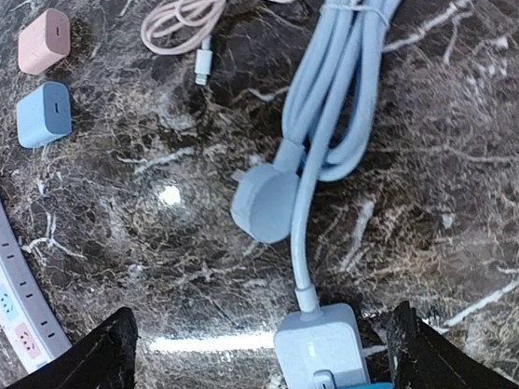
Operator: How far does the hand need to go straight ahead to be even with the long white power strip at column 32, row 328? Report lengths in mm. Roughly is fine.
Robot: 64
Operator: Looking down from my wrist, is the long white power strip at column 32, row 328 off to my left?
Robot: yes
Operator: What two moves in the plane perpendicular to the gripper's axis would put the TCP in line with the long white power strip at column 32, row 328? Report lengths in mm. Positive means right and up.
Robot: -208, -137
